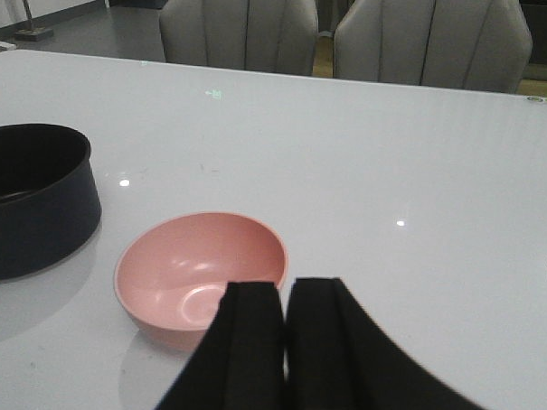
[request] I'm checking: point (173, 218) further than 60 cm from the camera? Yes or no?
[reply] no
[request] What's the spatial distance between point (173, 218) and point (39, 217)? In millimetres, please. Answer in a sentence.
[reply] The vector from point (173, 218) to point (39, 217) has a length of 117 mm.
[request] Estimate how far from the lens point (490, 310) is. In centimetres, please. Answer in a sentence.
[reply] The range from the camera to point (490, 310) is 38.3 cm.
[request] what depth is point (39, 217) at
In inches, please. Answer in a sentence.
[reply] The distance from the camera to point (39, 217) is 15.4 in.
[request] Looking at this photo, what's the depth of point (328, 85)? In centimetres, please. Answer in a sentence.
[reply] From the lens, point (328, 85) is about 82.5 cm away.
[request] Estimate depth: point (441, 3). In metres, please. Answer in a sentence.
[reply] In camera coordinates, point (441, 3) has a depth of 1.086 m.
